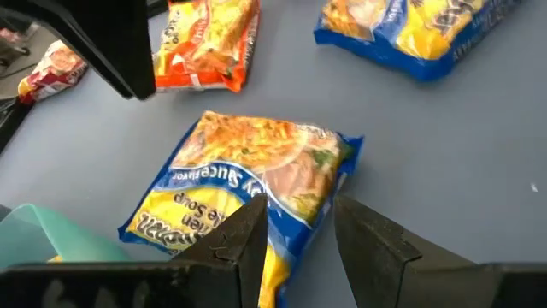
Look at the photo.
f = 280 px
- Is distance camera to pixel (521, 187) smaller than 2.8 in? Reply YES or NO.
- NO
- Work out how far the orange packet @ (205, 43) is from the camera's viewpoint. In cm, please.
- 26.1 cm
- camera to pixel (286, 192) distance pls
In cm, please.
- 14.4 cm
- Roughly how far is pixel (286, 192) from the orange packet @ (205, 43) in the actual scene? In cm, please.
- 18.6 cm
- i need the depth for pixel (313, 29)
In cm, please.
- 25.5 cm
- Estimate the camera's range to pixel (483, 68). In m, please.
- 0.167 m
